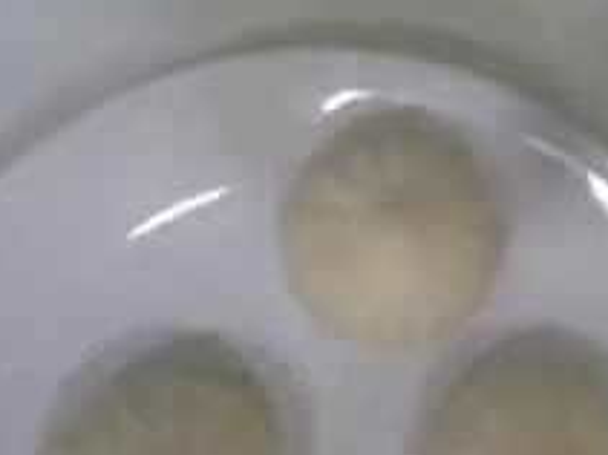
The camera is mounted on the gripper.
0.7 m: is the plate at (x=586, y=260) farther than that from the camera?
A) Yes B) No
B)
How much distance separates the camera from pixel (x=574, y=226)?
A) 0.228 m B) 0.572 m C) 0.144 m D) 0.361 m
D)
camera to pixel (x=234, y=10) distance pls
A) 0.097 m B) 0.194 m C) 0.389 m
C)
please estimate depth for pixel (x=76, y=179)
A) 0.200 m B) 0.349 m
B)
